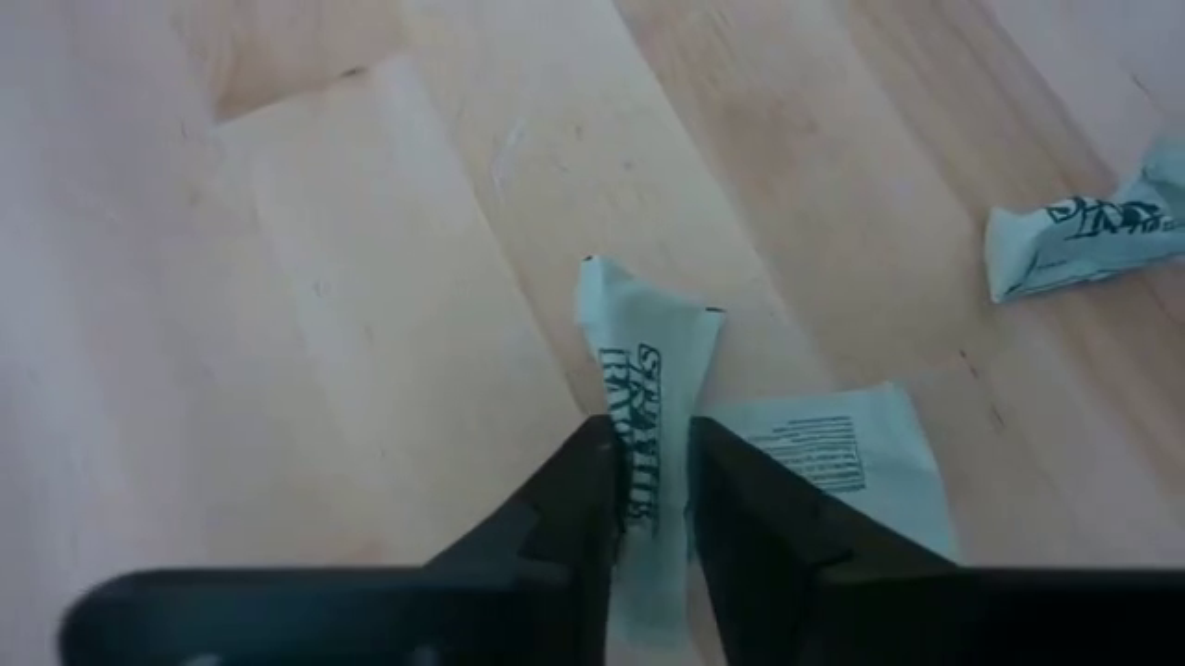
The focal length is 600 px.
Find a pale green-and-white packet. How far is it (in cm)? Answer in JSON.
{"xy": [639, 396], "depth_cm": 10.5}
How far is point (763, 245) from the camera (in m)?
0.121
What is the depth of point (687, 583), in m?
0.104
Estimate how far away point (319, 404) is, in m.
0.112
